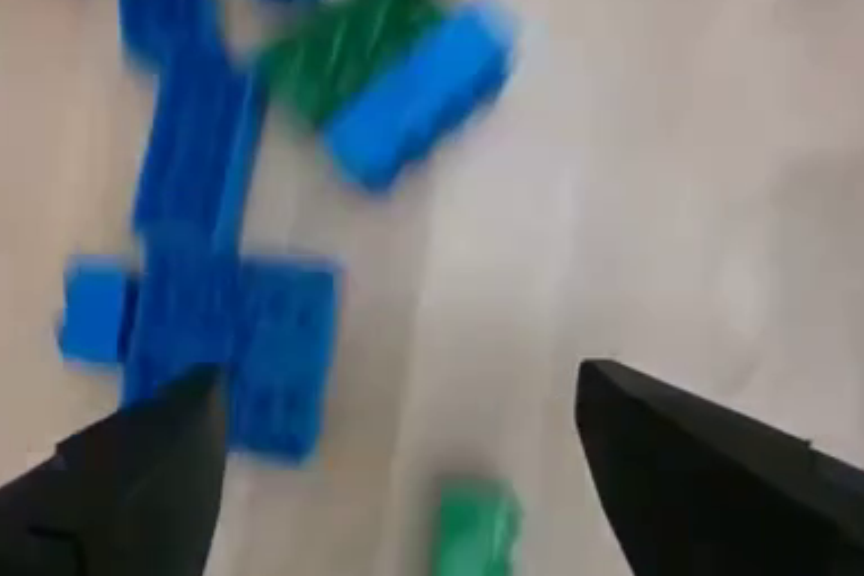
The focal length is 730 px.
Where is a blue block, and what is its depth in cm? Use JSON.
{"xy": [415, 104], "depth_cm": 22.5}
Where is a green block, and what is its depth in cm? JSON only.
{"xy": [356, 37], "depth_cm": 24.0}
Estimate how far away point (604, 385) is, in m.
0.097
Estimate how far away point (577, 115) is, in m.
0.246
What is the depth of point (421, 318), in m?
0.246
